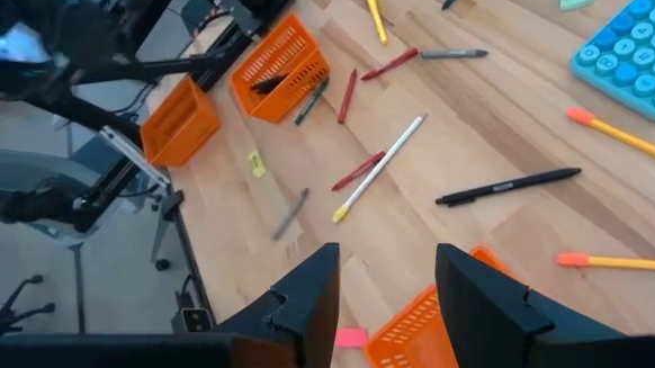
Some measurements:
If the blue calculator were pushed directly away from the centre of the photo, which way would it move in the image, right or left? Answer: right
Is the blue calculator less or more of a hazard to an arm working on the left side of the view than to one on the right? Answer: less
